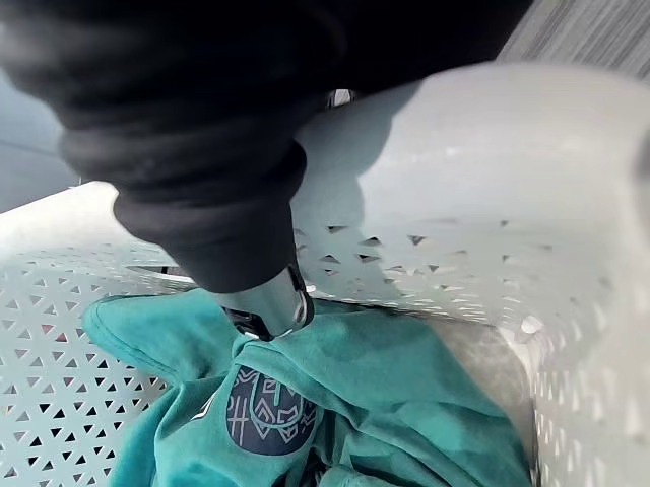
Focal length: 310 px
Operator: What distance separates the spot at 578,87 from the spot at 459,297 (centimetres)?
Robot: Straight line: 7.1 centimetres.
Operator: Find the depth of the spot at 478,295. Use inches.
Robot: It's about 3.7 inches away.
